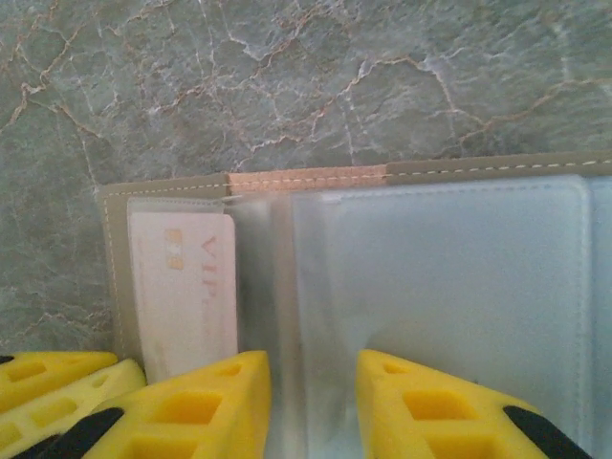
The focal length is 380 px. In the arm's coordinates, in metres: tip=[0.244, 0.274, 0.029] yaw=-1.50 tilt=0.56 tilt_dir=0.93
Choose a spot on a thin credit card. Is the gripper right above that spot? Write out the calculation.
Thin credit card: pixel (184, 251)
Going straight down, the gripper lands at: (321, 356)
Error right in the picture: about -0.040 m
Error up in the picture: about 0.027 m
Picture right, in the arm's axes = (cos(yaw), sin(yaw)) = (cos(-1.50), sin(-1.50)) = (0.071, -0.997)
Picture up, in the arm's axes = (-sin(yaw), cos(yaw)) = (0.997, 0.071)
Move = error right * picture right + error up * picture up = -0.040 * (0.071, -0.997) + 0.027 * (0.997, 0.071) = (0.024, 0.042) m
Target = tip + move = (0.244, 0.274) + (0.024, 0.042) = (0.268, 0.316) m
Distance to move = sqrt(0.024^2 + 0.042^2) = 0.048 m
Lined up (within 0.02 m)? 0.048 >= 0.02, so no
